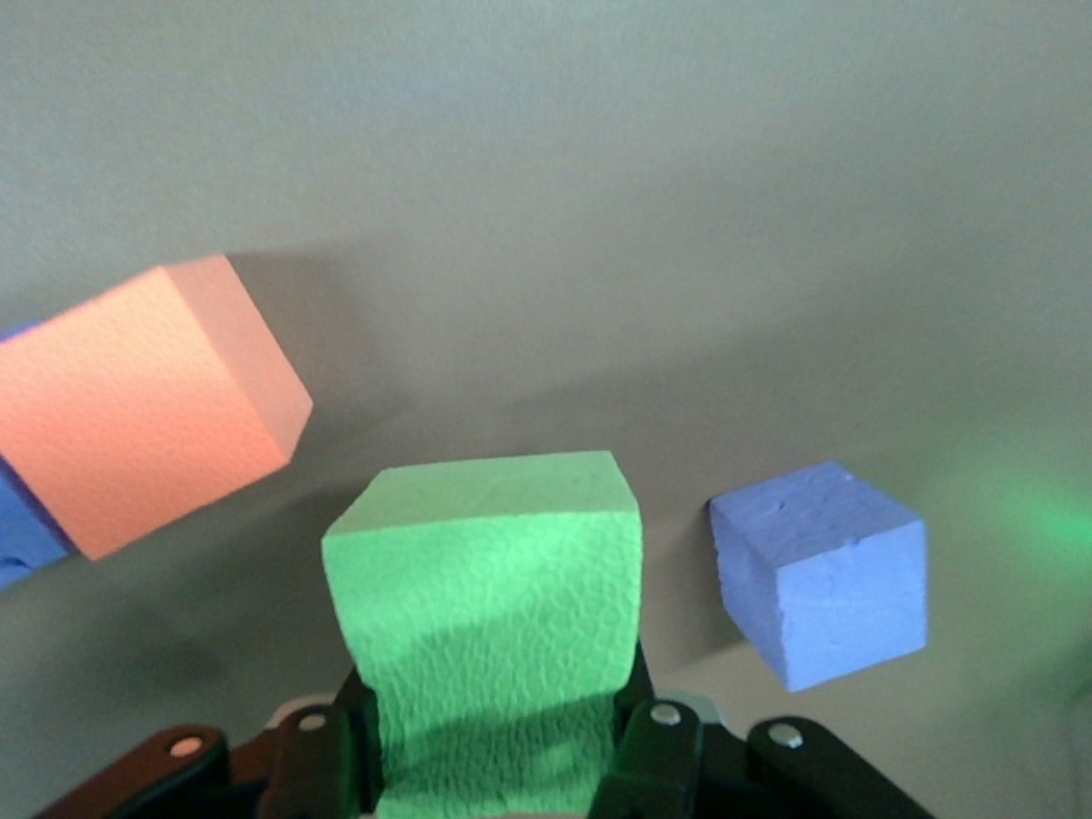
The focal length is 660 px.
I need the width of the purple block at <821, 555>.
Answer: Around 3.3 in.
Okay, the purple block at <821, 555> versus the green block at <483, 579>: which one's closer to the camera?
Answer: The green block.
